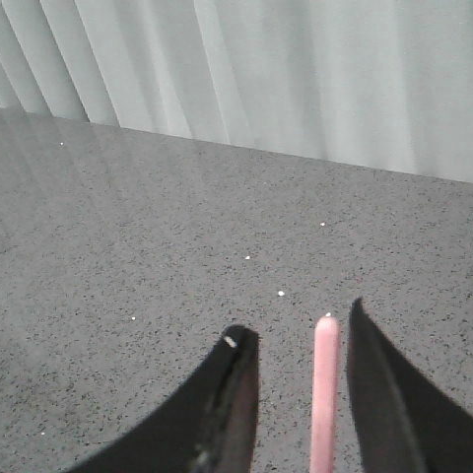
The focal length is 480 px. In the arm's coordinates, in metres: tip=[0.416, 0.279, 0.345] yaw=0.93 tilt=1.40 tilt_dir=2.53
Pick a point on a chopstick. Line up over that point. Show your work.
Chopstick: pixel (325, 385)
Spot straight below the gripper: (329, 464)
Offset right in the image ≈ 0.002 m
Offset up in the image ≈ 0.012 m
Image right, in the arm's axes = (cos(yaw), sin(yaw)) = (cos(0.93), sin(0.93)) = (0.598, 0.802)
Image up, in the arm's axes = (-sin(yaw), cos(yaw)) = (-0.802, 0.598)
Move = offset right * image right + offset up * image up = 0.002 * (0.598, 0.802) + 0.012 * (-0.802, 0.598) = (-0.008, 0.009) m
Target = tip + move = (0.416, 0.279) + (-0.008, 0.009) = (0.408, 0.288) m
Distance to move = sqrt((-0.008)^2 + 0.009^2) = 0.012 m
Already lined up (within 0.02 m)? 0.012 < 0.02, so yes
